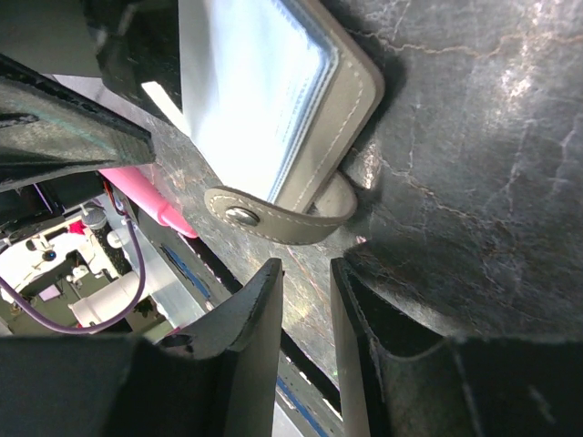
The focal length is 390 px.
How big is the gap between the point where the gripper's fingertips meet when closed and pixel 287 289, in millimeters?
65

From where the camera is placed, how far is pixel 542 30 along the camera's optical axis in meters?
0.061

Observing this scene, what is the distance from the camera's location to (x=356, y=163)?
0.114m

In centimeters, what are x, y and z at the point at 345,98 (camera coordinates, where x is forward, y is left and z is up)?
(9.4, -1.3, 2.9)

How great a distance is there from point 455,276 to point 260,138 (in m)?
0.077

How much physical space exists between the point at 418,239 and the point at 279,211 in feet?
0.130

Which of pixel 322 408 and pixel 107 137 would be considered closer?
pixel 107 137

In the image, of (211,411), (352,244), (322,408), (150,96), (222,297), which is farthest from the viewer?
(222,297)

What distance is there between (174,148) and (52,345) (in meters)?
0.228

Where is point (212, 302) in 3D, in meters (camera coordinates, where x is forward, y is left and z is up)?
(0.380, 0.075, -0.081)

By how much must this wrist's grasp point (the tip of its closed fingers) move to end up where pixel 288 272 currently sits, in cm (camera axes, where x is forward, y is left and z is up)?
(4.8, 0.8, -0.9)

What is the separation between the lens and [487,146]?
3.06 inches

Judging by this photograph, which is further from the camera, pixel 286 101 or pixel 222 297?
pixel 222 297

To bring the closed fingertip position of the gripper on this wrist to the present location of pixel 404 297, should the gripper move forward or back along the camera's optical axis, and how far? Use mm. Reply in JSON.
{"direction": "back", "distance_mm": 22}

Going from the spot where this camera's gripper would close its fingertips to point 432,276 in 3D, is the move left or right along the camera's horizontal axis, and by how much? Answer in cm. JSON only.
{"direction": "right", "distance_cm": 3.4}

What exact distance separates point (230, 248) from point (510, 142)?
0.205 meters

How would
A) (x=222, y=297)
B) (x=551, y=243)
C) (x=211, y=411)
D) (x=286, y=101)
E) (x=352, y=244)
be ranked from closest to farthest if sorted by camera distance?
1. (x=211, y=411)
2. (x=551, y=243)
3. (x=286, y=101)
4. (x=352, y=244)
5. (x=222, y=297)

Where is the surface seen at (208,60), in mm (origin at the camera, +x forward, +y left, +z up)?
(135, 28, 54)

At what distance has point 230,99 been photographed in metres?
0.138

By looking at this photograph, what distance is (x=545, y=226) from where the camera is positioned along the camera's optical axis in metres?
0.076

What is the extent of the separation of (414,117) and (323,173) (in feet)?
0.116

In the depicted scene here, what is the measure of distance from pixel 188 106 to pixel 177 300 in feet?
1.536

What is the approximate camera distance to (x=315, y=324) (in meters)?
0.202

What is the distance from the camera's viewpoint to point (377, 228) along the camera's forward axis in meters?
0.121

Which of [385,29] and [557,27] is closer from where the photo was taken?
[557,27]

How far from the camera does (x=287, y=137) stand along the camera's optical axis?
0.123 m

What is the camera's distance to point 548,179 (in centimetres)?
7.1
